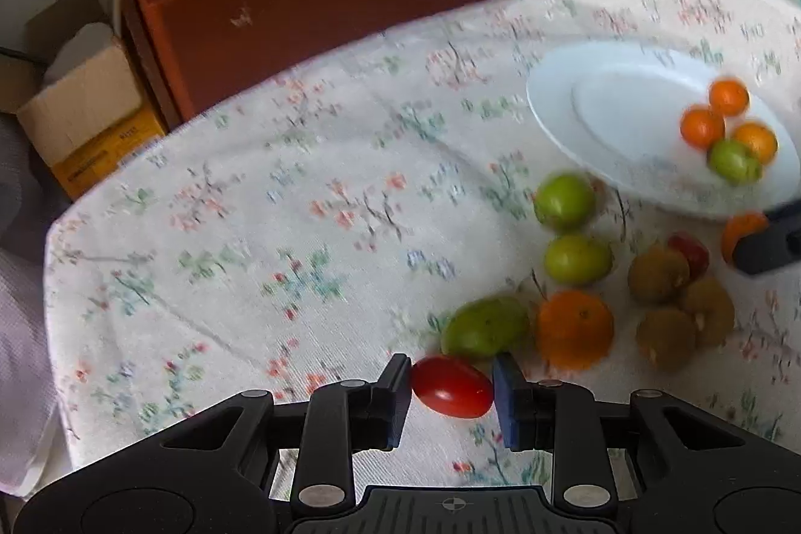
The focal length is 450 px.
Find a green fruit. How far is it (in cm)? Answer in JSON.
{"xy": [486, 327], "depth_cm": 17.0}
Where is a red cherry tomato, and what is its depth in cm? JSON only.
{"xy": [446, 385], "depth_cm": 14.4}
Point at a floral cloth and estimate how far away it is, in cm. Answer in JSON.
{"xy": [308, 231], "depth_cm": 22.9}
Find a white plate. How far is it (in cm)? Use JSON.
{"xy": [611, 103], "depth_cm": 29.5}
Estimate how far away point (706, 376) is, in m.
0.175
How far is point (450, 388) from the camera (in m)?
0.143
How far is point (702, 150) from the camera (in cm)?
26.5
